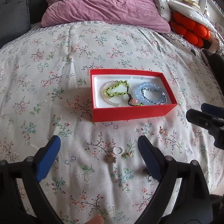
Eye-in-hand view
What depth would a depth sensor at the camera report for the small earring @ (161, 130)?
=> 22.1 cm
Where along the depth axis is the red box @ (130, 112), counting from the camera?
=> 19.2 cm
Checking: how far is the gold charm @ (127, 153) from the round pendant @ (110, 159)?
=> 3.6 cm
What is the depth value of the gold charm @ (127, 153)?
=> 19.3 cm
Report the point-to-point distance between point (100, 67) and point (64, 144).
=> 21.6 cm
